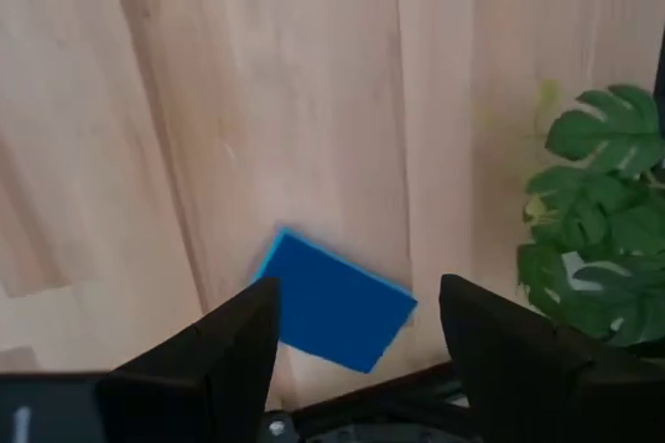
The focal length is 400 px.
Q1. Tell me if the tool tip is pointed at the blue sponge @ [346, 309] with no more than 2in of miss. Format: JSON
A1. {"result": false}

